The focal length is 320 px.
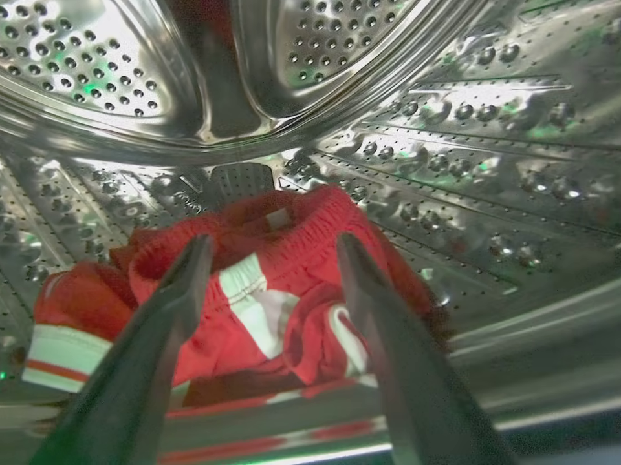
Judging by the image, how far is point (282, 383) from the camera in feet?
0.488

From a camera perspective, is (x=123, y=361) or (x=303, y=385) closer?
(x=123, y=361)

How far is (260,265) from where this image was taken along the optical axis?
147 mm

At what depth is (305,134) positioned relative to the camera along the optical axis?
0.348 metres

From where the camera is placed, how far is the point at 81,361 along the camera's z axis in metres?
0.126

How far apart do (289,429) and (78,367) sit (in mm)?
91

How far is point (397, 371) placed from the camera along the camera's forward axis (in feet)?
0.216

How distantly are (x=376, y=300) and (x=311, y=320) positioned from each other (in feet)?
0.270

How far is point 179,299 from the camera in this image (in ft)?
0.262

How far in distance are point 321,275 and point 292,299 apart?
0.73 inches

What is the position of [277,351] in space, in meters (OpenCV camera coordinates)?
(-0.016, 0.058, 0.155)

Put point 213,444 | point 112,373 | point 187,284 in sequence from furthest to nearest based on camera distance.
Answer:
point 213,444 → point 187,284 → point 112,373

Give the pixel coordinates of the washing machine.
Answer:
(83, 78)

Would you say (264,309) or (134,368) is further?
(264,309)

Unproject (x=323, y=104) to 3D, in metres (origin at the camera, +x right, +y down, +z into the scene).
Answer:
(0.013, -0.135, 0.336)

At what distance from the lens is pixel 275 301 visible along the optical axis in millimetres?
153

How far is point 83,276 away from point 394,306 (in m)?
0.135

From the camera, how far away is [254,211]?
0.176 metres
